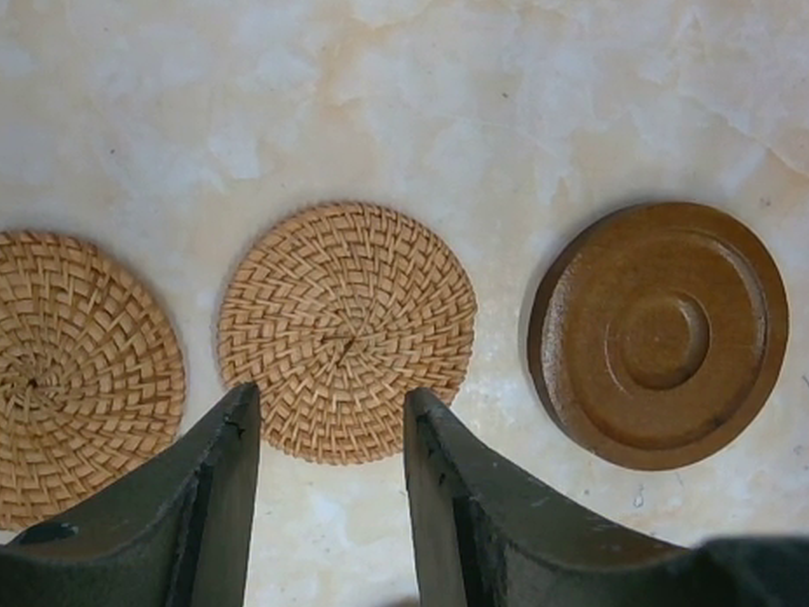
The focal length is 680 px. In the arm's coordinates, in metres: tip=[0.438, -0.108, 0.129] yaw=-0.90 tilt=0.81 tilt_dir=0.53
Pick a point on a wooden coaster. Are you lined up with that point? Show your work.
Wooden coaster: at (658, 334)
Going straight down, the gripper lands at: (295, 349)
Offset right in the image ≈ 0.149 m
Offset up in the image ≈ 0.002 m
Image right, in the arm's axes = (cos(yaw), sin(yaw)) = (cos(-0.90), sin(-0.90)) = (0.622, -0.783)
Image up, in the arm's axes = (-sin(yaw), cos(yaw)) = (0.783, 0.622)
Move = offset right × image right + offset up × image up = 0.149 × (0.622, -0.783) + 0.002 × (0.783, 0.622) = (0.094, -0.115) m
Goal = tip + move = (0.438, -0.108) + (0.094, -0.115) = (0.532, -0.223) m
Distance to move = √(0.094² + (-0.115)²) = 0.149 m
Lined up (within 0.02 m)? 0.149 ≥ 0.02, so no
